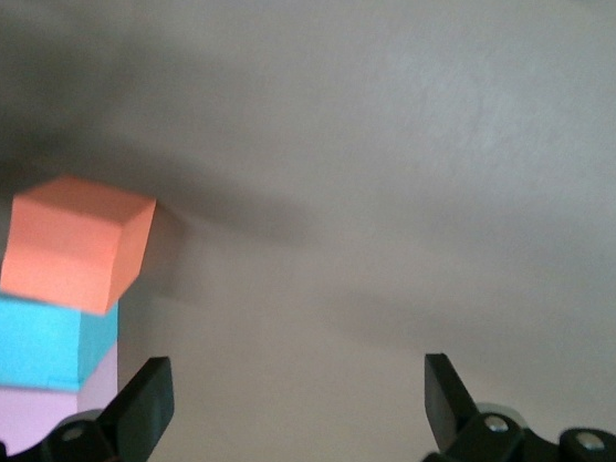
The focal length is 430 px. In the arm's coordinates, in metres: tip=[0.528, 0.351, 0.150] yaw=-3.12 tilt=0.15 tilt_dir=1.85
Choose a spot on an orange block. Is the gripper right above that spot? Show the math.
Orange block: at (77, 236)
Where the gripper would land: (302, 232)
Error right in the image: about -0.128 m
Error up in the image: about 0.022 m
Image right, in the arm's axes = (cos(yaw), sin(yaw)) = (cos(-3.12), sin(-3.12)) = (-1.000, -0.022)
Image up, in the arm's axes = (-sin(yaw), cos(yaw)) = (0.022, -1.000)
Move = error right * image right + error up * image up = -0.128 * (-1.000, -0.022) + 0.022 * (0.022, -1.000) = (0.128, -0.019) m
New position = tip + move = (0.528, 0.351) + (0.128, -0.019) = (0.656, 0.332) m
Distance to move = sqrt(0.128^2 + (-0.019)^2) = 0.129 m
Lined up (within 0.02 m)? 0.129 >= 0.02, so no
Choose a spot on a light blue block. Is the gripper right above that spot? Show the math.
Light blue block: at (33, 345)
Where the gripper would land: (302, 232)
Error right in the image: about -0.164 m
Error up in the image: about -0.045 m
Image right, in the arm's axes = (cos(yaw), sin(yaw)) = (cos(-3.12), sin(-3.12)) = (-1.000, -0.022)
Image up, in the arm's axes = (-sin(yaw), cos(yaw)) = (0.022, -1.000)
Move = error right * image right + error up * image up = -0.164 * (-1.000, -0.022) + (-0.045) * (0.022, -1.000) = (0.163, 0.049) m
New position = tip + move = (0.528, 0.351) + (0.163, 0.049) = (0.691, 0.400) m
Distance to move = sqrt(0.163^2 + 0.049^2) = 0.170 m
Lined up (within 0.02 m)? 0.170 >= 0.02, so no
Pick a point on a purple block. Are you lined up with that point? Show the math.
Purple block: at (19, 417)
Where the gripper would land: (302, 232)
Error right in the image: about -0.181 m
Error up in the image: about -0.095 m
Image right, in the arm's axes = (cos(yaw), sin(yaw)) = (cos(-3.12), sin(-3.12)) = (-1.000, -0.022)
Image up, in the arm's axes = (-sin(yaw), cos(yaw)) = (0.022, -1.000)
Move = error right * image right + error up * image up = -0.181 * (-1.000, -0.022) + (-0.095) * (0.022, -1.000) = (0.179, 0.099) m
New position = tip + move = (0.528, 0.351) + (0.179, 0.099) = (0.707, 0.450) m
Distance to move = sqrt(0.179^2 + 0.099^2) = 0.205 m
Lined up (within 0.02 m)? 0.205 >= 0.02, so no
